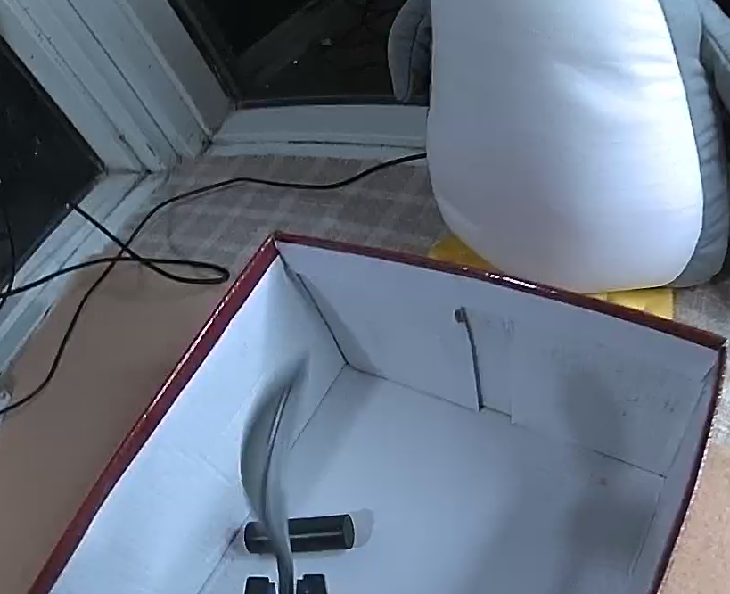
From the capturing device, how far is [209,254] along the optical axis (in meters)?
0.432

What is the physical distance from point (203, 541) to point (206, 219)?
1.002 feet

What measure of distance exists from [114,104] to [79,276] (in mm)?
183

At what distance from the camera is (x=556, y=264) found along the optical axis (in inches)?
10.81

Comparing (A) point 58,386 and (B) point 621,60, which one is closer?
(B) point 621,60

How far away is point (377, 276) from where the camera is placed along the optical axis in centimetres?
22.7

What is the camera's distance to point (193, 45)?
50.0 centimetres

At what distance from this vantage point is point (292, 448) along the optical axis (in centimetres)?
28.2

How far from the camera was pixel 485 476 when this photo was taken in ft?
0.806

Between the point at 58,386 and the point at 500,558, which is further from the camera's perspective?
the point at 58,386

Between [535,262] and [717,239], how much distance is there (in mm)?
105

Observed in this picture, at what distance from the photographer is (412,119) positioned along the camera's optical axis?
1.453 ft

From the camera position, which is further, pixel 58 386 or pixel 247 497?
pixel 58 386

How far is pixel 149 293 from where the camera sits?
16.62 inches

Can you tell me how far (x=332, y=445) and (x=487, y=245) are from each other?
0.457 ft

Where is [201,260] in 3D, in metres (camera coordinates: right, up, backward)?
(-0.128, 0.032, -0.428)

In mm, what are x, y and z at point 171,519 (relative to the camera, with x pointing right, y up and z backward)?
(-85, -96, -215)

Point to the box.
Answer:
(671, 509)
